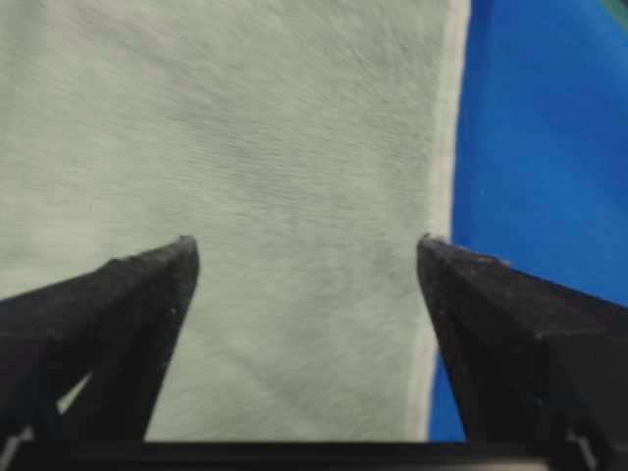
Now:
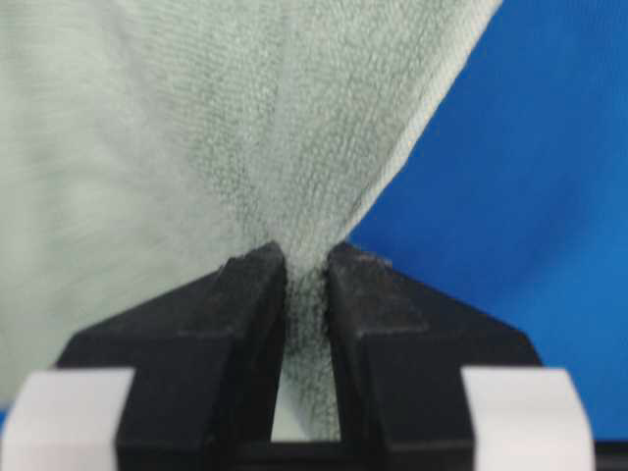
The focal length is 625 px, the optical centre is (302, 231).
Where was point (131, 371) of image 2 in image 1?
on the gripper
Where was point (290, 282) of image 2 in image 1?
moved
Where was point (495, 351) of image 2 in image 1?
on the gripper
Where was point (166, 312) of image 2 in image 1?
on the gripper
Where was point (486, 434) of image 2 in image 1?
on the gripper
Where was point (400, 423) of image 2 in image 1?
on the gripper
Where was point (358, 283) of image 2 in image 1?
on the gripper
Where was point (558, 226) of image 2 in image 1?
hidden
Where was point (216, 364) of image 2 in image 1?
on the gripper
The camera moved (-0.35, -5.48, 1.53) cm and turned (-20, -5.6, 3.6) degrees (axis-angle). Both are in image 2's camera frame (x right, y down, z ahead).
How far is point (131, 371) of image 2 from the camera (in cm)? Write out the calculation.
Same point in image 1: it moves with the camera, so can't triangulate
Depth ≈ 7.8 cm
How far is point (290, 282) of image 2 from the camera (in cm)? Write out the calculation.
Same point in image 1: it moved, so can't triangulate
Depth ≈ 13.8 cm
